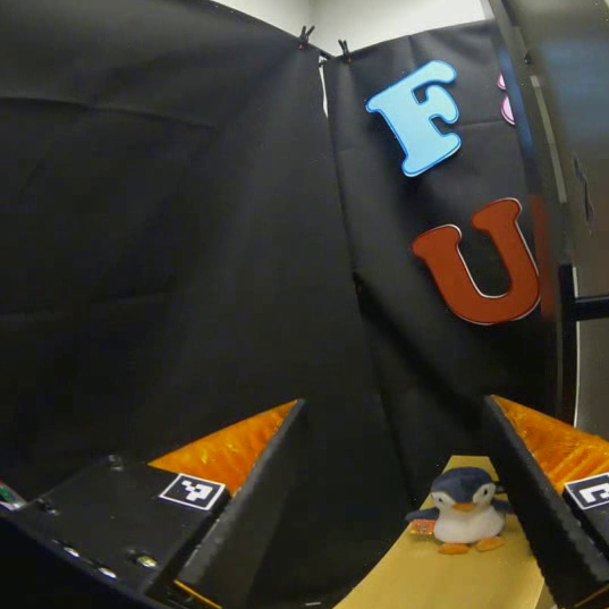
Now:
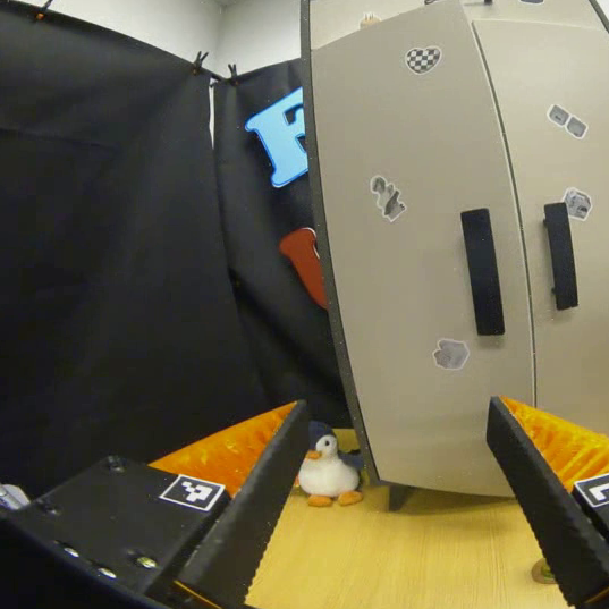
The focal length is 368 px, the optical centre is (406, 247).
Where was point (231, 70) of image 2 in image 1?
[342, 47]
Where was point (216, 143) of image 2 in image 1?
[331, 126]
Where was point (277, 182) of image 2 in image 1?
[409, 170]
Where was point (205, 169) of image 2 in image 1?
[322, 155]
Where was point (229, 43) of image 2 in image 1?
[329, 25]
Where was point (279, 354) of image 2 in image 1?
[404, 369]
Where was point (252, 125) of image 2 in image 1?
[374, 105]
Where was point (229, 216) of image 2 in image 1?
[352, 209]
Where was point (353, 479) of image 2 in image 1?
[498, 525]
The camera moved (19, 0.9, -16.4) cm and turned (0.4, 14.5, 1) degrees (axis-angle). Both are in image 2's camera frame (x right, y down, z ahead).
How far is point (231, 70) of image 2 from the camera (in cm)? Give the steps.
Same point in image 1: (342, 47)
Lens distortion: too large to triangulate
Depth: about 119.0 cm
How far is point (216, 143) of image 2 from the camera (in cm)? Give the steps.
Same point in image 1: (331, 126)
Lens distortion: too large to triangulate
Depth: about 118.2 cm
